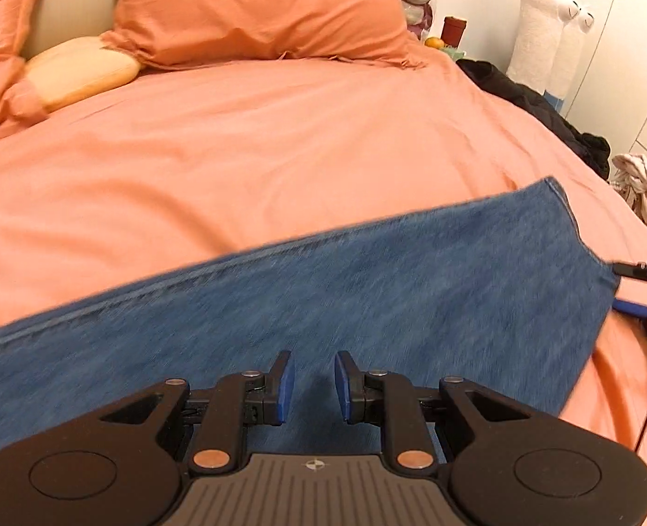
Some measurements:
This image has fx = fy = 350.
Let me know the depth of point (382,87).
52.0 centimetres.

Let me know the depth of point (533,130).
56.4 centimetres.

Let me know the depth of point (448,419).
8.1 centimetres.

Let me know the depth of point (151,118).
35.6 centimetres.

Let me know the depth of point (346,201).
29.9 centimetres.

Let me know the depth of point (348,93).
47.4 centimetres.

